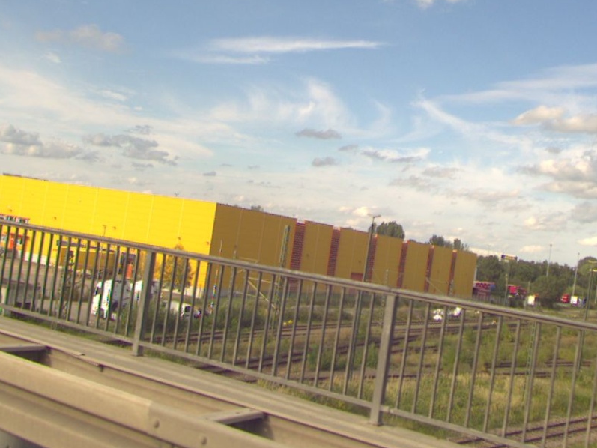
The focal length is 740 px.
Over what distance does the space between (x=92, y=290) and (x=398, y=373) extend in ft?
196

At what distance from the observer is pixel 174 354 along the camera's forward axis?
55148 millimetres

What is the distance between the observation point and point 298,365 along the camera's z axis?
5937 cm

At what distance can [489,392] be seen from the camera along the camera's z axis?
54.3m

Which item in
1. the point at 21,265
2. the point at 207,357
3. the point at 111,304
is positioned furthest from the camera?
the point at 207,357

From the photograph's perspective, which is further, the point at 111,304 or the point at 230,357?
the point at 230,357

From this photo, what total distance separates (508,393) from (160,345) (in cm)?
2775

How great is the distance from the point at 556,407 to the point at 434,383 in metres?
10.9

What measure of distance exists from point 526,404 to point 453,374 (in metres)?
6.51

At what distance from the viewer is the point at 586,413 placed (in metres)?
57.7

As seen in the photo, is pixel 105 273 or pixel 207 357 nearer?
pixel 105 273

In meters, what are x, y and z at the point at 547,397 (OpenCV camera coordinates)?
(20.63, 13.79, 59.90)

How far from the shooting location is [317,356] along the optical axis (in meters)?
61.0

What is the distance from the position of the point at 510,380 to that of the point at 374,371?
11469 millimetres

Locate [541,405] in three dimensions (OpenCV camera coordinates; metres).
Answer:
(19.34, 13.85, 57.52)

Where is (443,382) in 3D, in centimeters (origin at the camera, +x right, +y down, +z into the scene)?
(1117, 1171, 5617)

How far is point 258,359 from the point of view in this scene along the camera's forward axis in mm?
61341

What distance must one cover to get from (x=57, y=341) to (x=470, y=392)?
2872 cm

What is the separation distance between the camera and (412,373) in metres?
65.9

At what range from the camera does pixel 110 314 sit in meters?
7.01

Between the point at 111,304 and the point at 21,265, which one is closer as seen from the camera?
the point at 111,304

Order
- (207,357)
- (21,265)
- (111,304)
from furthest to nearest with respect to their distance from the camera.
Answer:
(207,357), (21,265), (111,304)

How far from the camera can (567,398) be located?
196 ft
